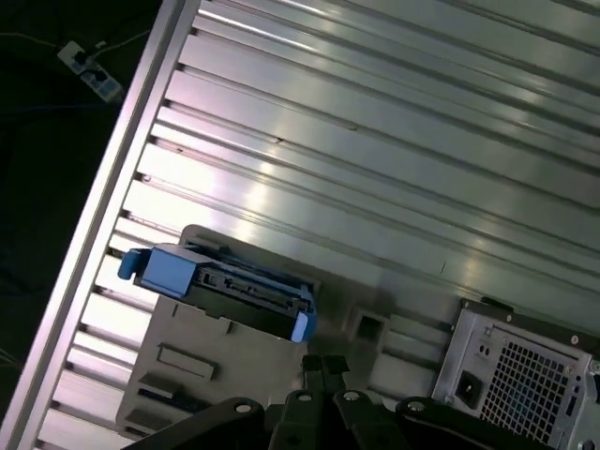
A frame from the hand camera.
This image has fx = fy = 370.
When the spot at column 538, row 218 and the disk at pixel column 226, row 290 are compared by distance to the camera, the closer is the disk at pixel column 226, row 290.
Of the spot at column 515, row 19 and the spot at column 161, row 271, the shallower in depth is the spot at column 161, row 271.
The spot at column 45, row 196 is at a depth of 47.7 in.
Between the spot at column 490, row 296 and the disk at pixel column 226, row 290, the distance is 11.1 in.
